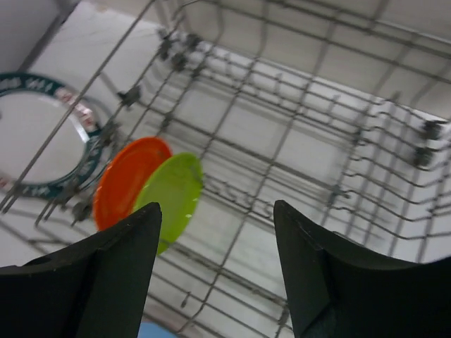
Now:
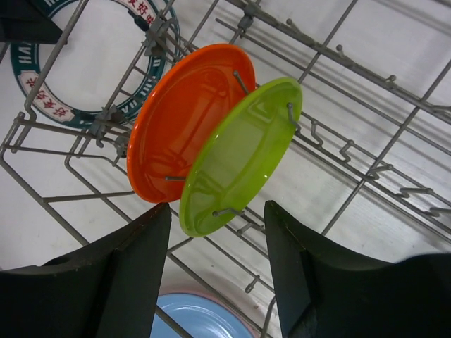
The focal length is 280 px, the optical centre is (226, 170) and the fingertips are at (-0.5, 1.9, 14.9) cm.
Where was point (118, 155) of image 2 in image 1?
[75, 219]
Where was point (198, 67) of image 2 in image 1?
[137, 151]
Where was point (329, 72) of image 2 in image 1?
[220, 149]
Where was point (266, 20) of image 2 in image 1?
[178, 122]
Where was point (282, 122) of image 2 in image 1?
[192, 180]
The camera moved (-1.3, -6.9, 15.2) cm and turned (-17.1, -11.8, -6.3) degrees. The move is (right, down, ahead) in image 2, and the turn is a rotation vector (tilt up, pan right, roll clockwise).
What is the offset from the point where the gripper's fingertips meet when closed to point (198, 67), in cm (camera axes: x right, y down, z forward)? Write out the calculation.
In image 1: (137, 151)
Lens distortion: small
Without the rotation = (137, 151) rotated by (17.1, 11.8, 6.3) degrees = (201, 58)
Parallax in y = 58 - 67 = -9 px, too small to triangulate
Depth by eye ≈ 19.5 cm
Right of the camera = (x - centre x) × depth / focal length = (198 - 226) × 19.5 / 280 = -1.9 cm
Down from the camera = (y - centre y) × depth / focal length = (67 - 170) × 19.5 / 280 = -7.2 cm
Offset = (right, down, depth) - fingertips = (-1.9, -7.2, 19.5) - (-0.5, 1.9, 14.9) = (-1.4, -9.1, 4.6) cm
Would closing now pinch that exact spot? no
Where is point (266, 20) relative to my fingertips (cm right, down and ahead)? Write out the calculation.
In image 1: (178, 122)
Lens distortion: small
Without the rotation = (178, 122) rotated by (17.1, 11.8, 6.3) degrees = (245, 27)
Parallax in x = 245 - 266 = -21 px
Pixels from centre = 245 - 226 = 19 px
Depth = (focal length × move right - pixels from centre × move ahead) / parallax = (280 × (-1.3) - 19 × 15.2) / (-21) = (-364 - 288.8) / (-21) = -652.8 / (-21) = 31.1 cm
Right of the camera ≈ 4.4 cm
Down from the camera ≈ -16.9 cm
Offset = (right, down, depth) - fingertips = (4.4, -16.9, 31.1) - (-0.5, 1.9, 14.9) = (4.9, -18.8, 16.2) cm
Would closing now pinch that exact spot? no
